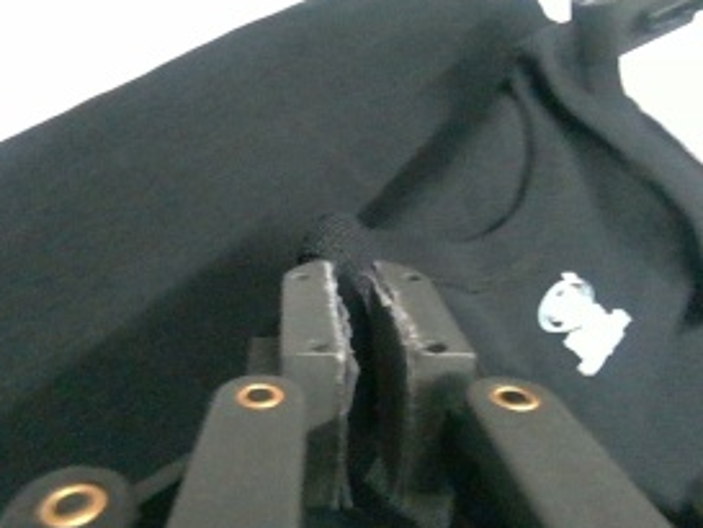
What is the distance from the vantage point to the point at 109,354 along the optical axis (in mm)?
117

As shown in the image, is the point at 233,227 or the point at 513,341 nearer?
the point at 233,227

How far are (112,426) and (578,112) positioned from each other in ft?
0.695

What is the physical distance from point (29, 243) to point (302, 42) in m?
0.121

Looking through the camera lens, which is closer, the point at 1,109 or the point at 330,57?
the point at 1,109

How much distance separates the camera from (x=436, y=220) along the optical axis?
0.607 feet

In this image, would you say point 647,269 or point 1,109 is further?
point 647,269

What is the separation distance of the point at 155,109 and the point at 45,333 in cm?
7.2

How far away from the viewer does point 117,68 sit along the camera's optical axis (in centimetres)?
15.9

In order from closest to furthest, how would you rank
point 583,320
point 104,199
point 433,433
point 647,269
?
point 433,433
point 104,199
point 583,320
point 647,269

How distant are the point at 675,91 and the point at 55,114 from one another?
335 millimetres

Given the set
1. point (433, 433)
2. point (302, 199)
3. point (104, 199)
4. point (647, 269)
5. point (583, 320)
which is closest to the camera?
point (433, 433)

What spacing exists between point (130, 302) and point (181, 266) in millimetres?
16

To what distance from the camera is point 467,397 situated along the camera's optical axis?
7.1cm

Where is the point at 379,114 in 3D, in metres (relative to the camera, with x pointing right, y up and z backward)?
(0.010, 0.053, -0.201)

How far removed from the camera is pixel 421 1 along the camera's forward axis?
0.248 m

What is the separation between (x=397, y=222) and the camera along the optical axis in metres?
0.178

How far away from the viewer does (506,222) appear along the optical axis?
196mm

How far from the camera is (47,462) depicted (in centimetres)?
10.1

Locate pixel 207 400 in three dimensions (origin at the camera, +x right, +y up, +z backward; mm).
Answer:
(-33, -31, -123)

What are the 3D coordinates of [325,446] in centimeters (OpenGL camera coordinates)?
(-0.4, -2.6, -7.8)

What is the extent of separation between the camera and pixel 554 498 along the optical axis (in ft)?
0.179
